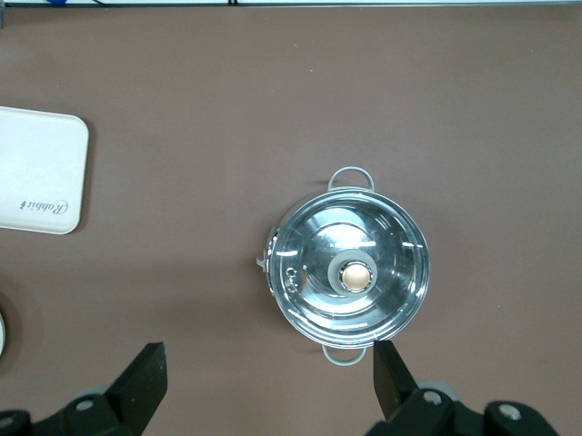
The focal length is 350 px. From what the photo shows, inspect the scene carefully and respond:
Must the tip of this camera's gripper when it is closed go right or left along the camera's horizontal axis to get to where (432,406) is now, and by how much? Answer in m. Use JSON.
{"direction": "right", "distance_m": 0.051}

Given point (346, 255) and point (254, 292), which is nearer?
point (346, 255)

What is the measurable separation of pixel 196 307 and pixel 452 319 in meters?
0.483

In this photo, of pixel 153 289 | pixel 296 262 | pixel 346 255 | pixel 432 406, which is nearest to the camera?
pixel 432 406

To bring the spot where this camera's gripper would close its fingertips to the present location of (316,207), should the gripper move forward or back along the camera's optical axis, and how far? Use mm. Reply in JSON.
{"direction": "forward", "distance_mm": 380}

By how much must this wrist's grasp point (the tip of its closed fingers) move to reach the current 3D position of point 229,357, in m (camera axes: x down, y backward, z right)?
(0.201, -0.498, -0.109)

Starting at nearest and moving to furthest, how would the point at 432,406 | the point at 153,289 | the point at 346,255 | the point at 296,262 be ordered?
the point at 432,406 → the point at 346,255 → the point at 296,262 → the point at 153,289

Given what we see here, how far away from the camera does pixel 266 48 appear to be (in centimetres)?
64.6

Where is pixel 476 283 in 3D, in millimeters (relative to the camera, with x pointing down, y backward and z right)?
(122, -662, 348)

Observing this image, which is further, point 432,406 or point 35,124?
point 35,124

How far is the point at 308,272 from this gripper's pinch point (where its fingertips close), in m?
0.462

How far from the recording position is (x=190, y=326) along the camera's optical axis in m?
0.659

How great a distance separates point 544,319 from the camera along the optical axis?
66.5 cm

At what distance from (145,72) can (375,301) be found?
582 millimetres

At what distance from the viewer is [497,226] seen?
2.162 feet

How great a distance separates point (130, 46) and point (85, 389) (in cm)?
64.8

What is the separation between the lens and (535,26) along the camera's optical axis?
64.9 cm

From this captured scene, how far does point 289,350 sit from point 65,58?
0.683 m

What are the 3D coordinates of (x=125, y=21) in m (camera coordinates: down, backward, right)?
(-0.366, -0.642, -0.310)

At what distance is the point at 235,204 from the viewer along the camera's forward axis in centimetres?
65.3

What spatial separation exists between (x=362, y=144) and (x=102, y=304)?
57.1cm

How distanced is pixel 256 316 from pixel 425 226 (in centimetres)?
35.7

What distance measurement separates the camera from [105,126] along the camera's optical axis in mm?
646

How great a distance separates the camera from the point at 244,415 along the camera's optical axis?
664mm

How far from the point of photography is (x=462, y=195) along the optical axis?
0.657 m

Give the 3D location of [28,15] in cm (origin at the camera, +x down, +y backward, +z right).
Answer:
(-37.3, -64.0, -48.4)
